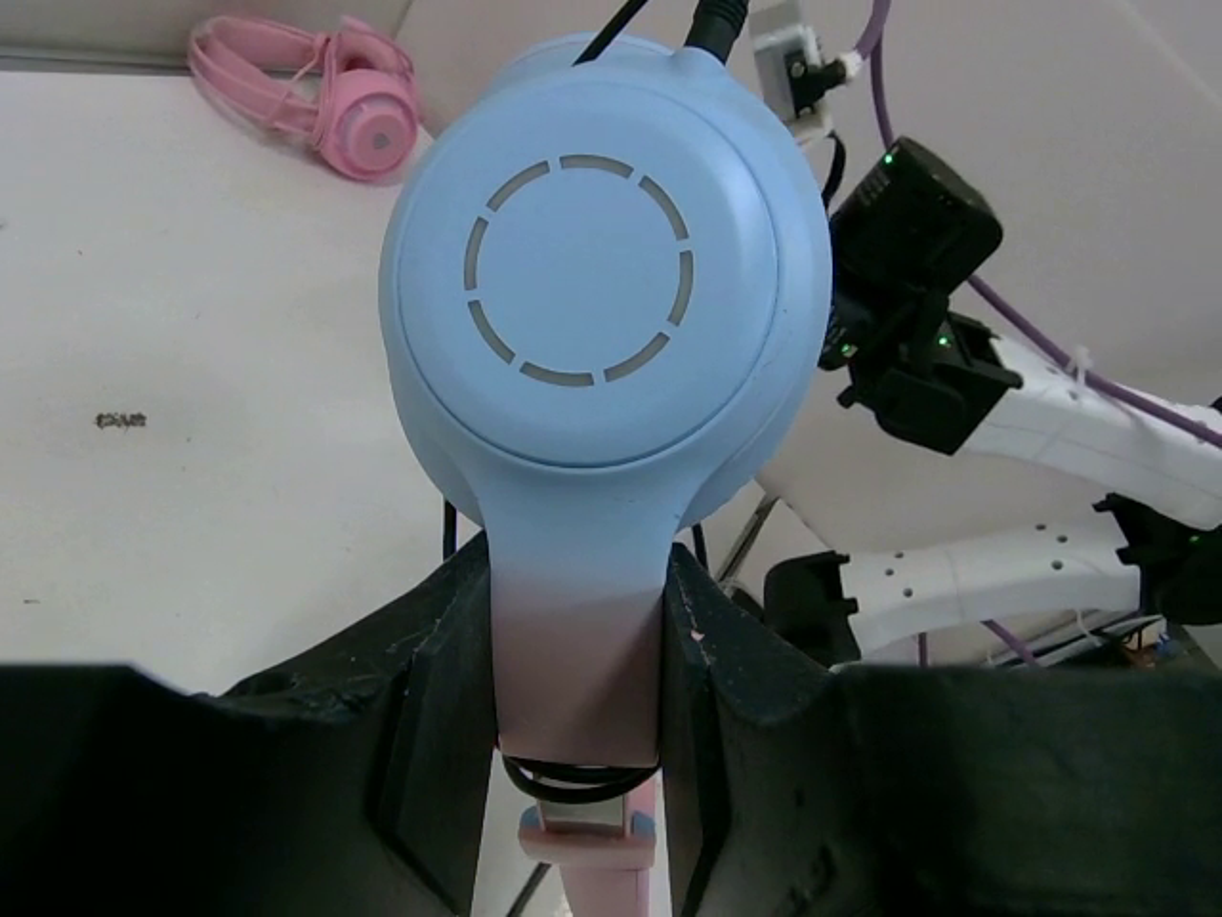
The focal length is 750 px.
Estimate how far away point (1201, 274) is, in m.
0.637
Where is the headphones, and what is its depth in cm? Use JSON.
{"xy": [604, 281], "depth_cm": 10.8}
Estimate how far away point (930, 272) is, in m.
0.376
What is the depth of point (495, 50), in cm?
85.6
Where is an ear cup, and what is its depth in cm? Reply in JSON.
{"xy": [367, 113], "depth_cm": 70.5}
